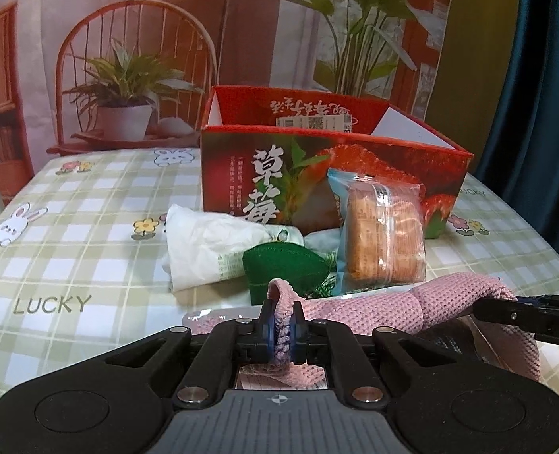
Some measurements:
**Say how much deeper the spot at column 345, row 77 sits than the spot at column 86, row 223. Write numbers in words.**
Twenty-seven centimetres

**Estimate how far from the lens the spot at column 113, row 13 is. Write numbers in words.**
Forty-four centimetres

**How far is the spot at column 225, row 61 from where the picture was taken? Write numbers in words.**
Fifty-five centimetres

